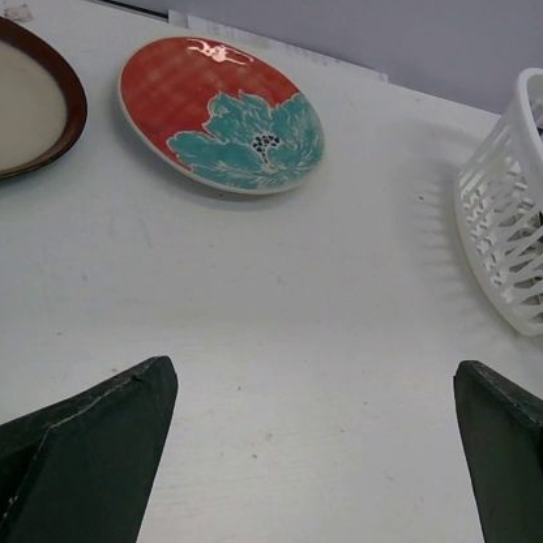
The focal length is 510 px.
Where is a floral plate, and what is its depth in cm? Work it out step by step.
Pixel: (212, 108)
Opposite edges: (126, 62), (313, 168)
Size in the image = √((313 − 126)² + (168 − 62)²) = 215 px
True size ≈ 21.0 cm
Depth = focal length × true size ÷ size in the image = 510 × 21.0 ÷ 215 = 49.8 cm
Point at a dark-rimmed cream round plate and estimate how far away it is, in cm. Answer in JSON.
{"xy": [5, 108], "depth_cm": 43.2}
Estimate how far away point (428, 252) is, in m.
0.596
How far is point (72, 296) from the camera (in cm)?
38.8
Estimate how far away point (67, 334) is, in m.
0.373
